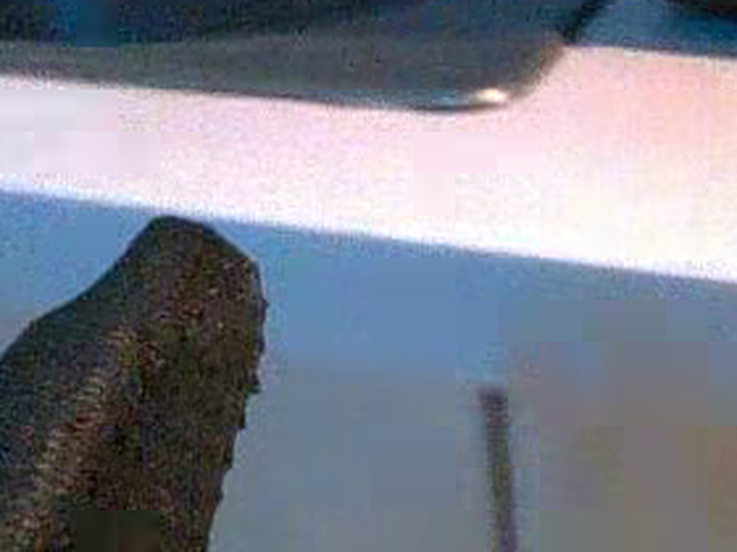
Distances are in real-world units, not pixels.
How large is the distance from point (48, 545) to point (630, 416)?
0.168 meters

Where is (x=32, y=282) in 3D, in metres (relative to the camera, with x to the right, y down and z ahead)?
(-0.079, 0.001, 0.271)

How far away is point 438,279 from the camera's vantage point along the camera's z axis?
21.7 cm

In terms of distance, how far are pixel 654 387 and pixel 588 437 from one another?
24mm

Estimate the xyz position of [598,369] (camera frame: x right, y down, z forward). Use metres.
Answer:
(0.047, 0.019, 0.213)

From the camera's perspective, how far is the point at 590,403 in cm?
22.0

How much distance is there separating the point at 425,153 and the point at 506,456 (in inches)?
2.82

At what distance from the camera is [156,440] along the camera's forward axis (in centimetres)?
8.0

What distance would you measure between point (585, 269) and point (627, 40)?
0.402ft

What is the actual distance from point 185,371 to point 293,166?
163mm

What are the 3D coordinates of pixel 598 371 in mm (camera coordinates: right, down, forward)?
(47, 20, 214)

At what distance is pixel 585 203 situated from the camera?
212 mm

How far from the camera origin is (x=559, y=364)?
0.217 meters

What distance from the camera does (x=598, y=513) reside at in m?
0.240

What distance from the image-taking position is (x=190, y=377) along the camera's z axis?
0.087 m

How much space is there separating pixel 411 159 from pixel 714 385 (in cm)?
8.5

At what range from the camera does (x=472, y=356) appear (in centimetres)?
22.4

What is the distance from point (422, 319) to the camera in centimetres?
22.5
